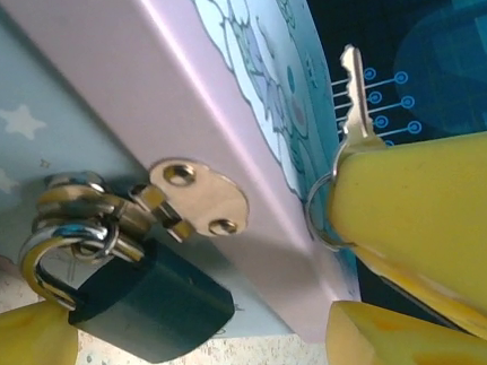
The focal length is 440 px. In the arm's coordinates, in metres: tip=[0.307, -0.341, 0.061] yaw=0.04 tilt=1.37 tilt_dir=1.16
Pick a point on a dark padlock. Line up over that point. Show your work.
Dark padlock: at (150, 300)
Where the gripper would land: (201, 322)
Error right in the picture: about -0.018 m
Error up in the picture: about 0.001 m
Picture right, in the arm's axes = (cos(yaw), sin(yaw)) = (cos(0.04), sin(0.04)) = (0.999, 0.040)
Picture up, in the arm's axes = (-sin(yaw), cos(yaw)) = (-0.040, 0.999)
Move = error right * picture right + error up * picture up = -0.018 * (0.999, 0.040) + 0.001 * (-0.040, 0.999) = (-0.018, 0.000) m
Target = tip + move = (0.307, -0.341) + (-0.018, 0.000) = (0.289, -0.341) m
Length of the move = sqrt((-0.018)^2 + 0.000^2) = 0.018 m
Lined up before moving (within 0.02 m)? 0.018 < 0.02, so yes
